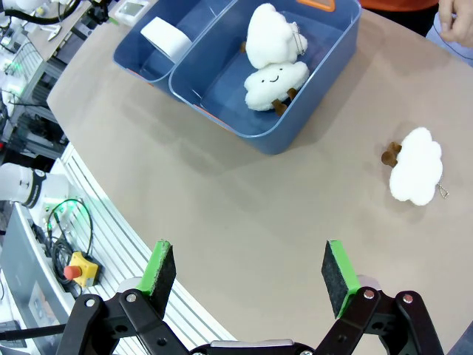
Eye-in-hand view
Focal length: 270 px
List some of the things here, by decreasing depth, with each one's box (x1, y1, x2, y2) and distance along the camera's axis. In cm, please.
- blue plastic bin: [113, 0, 230, 95]; 51.1 cm
- blue plastic bin: [169, 0, 361, 154]; 45.0 cm
- white cloud plush toy: [244, 61, 310, 111]; 36.4 cm
- white cloud plush toy: [245, 4, 307, 69]; 36.1 cm
- white cloud plush toy: [389, 127, 443, 206]; 28.7 cm

